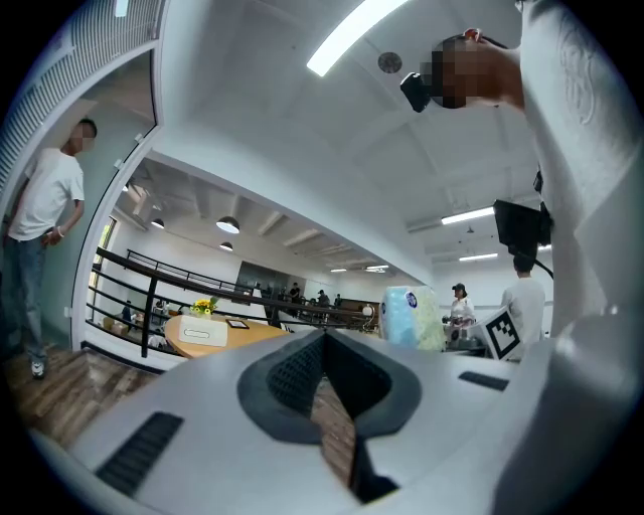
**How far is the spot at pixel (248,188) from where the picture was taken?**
The camera is 152 centimeters from the spot at pixel (248,188).

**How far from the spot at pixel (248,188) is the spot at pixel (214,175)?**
The distance is about 39 centimeters.

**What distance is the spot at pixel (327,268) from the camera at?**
The spot at pixel (327,268) sits about 746 centimeters away.

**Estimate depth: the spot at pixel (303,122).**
I'd estimate 199 centimeters.

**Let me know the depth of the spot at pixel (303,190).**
The spot at pixel (303,190) sits about 199 centimeters away.

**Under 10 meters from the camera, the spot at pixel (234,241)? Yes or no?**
Yes

